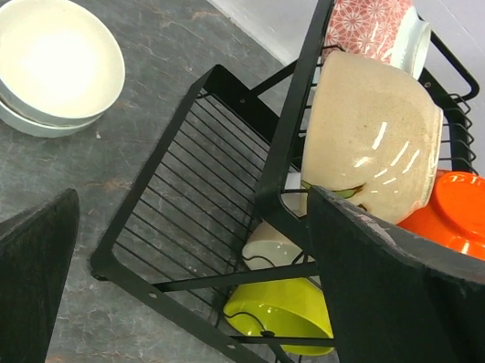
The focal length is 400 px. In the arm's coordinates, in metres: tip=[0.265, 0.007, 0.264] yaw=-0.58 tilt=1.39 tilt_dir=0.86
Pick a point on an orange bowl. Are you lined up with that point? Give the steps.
Orange bowl: pixel (468, 218)
Going straight down, the gripper lands at: (21, 281)
Error right in the image ≈ 0.212 m
Error up in the image ≈ 0.022 m
Image right, in the arm's axes = (cos(yaw), sin(yaw)) = (cos(-0.58), sin(-0.58)) = (0.836, -0.548)
Image up, in the arm's axes = (-sin(yaw), cos(yaw)) = (0.548, 0.836)
Move = error right · image right + error up · image up = 0.212 · (0.836, -0.548) + 0.022 · (0.548, 0.836) = (0.189, -0.098) m
Target = tip + move = (0.265, 0.007) + (0.189, -0.098) = (0.454, -0.091) m
Distance to move = √(0.189² + (-0.098)²) = 0.213 m
Lined up (within 0.02 m)? 0.213 ≥ 0.02, so no
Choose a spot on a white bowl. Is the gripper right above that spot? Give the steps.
White bowl: pixel (54, 55)
Going straight down, the gripper lands at: (21, 281)
Error right in the image ≈ -0.025 m (as if seen from straight overhead; perspective puts the point's pixel right of the landing spot)
Error up in the image ≈ 0.177 m
Image right, in the arm's axes = (cos(yaw), sin(yaw)) = (cos(-0.58), sin(-0.58)) = (0.836, -0.548)
Image up, in the arm's axes = (-sin(yaw), cos(yaw)) = (0.548, 0.836)
Move = error right · image right + error up · image up = -0.025 · (0.836, -0.548) + 0.177 · (0.548, 0.836) = (0.076, 0.162) m
Target = tip + move = (0.265, 0.007) + (0.076, 0.162) = (0.341, 0.169) m
Distance to move = √(0.076² + 0.162²) = 0.179 m
Lined up (within 0.02 m)? 0.179 ≥ 0.02, so no
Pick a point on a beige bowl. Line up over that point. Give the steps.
Beige bowl: pixel (374, 132)
Going straight down, the gripper lands at: (21, 281)
Error right in the image ≈ 0.096 m
Error up in the image ≈ 0.045 m
Image right, in the arm's axes = (cos(yaw), sin(yaw)) = (cos(-0.58), sin(-0.58)) = (0.836, -0.548)
Image up, in the arm's axes = (-sin(yaw), cos(yaw)) = (0.548, 0.836)
Move = error right · image right + error up · image up = 0.096 · (0.836, -0.548) + 0.045 · (0.548, 0.836) = (0.105, -0.015) m
Target = tip + move = (0.265, 0.007) + (0.105, -0.015) = (0.370, -0.008) m
Distance to move = √(0.105² + (-0.015)²) = 0.106 m
Lined up before the move (within 0.02 m)? 0.106 ≥ 0.02, so no
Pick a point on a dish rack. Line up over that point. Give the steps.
Dish rack: pixel (207, 189)
Going straight down, the gripper lands at: (21, 281)
Error right in the image ≈ 0.200 m
Error up in the image ≈ 0.125 m
Image right, in the arm's axes = (cos(yaw), sin(yaw)) = (cos(-0.58), sin(-0.58)) = (0.836, -0.548)
Image up, in the arm's axes = (-sin(yaw), cos(yaw)) = (0.548, 0.836)
Move = error right · image right + error up · image up = 0.200 · (0.836, -0.548) + 0.125 · (0.548, 0.836) = (0.236, -0.005) m
Target = tip + move = (0.265, 0.007) + (0.236, -0.005) = (0.501, 0.002) m
Distance to move = √(0.236² + (-0.005)²) = 0.236 m
Lined up before the move (within 0.02 m)? 0.236 ≥ 0.02, so no
